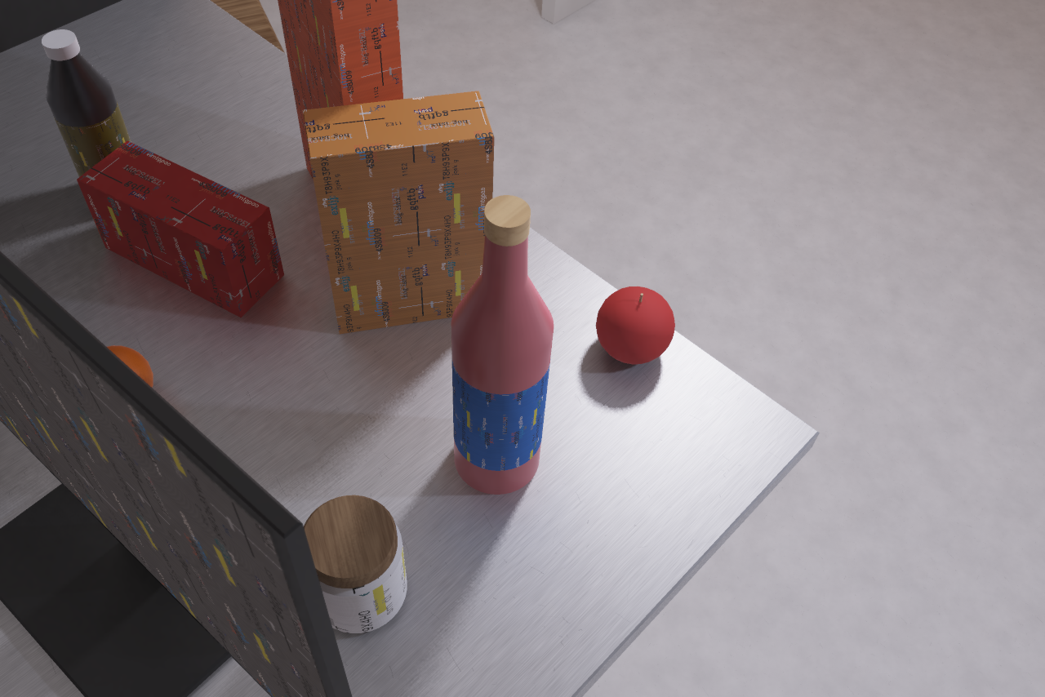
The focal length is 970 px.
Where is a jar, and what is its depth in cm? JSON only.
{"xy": [357, 562], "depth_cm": 68.9}
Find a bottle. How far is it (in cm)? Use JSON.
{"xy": [500, 359], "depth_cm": 68.8}
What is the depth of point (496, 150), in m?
2.251
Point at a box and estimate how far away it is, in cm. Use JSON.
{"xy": [184, 227], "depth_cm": 88.5}
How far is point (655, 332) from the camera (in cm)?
88.3
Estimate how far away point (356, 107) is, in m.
0.804
